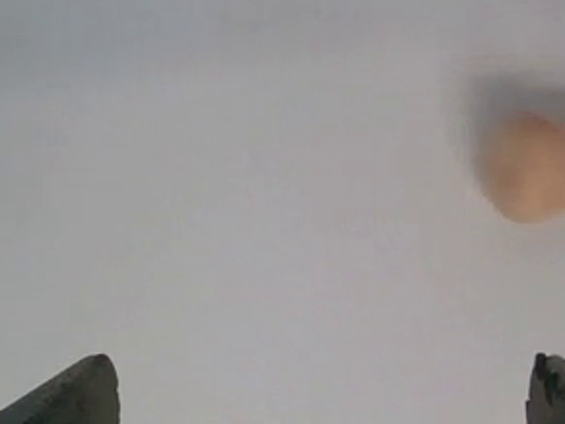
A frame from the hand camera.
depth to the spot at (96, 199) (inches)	11.9
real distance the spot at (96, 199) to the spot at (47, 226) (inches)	0.8
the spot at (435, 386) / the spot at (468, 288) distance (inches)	1.5
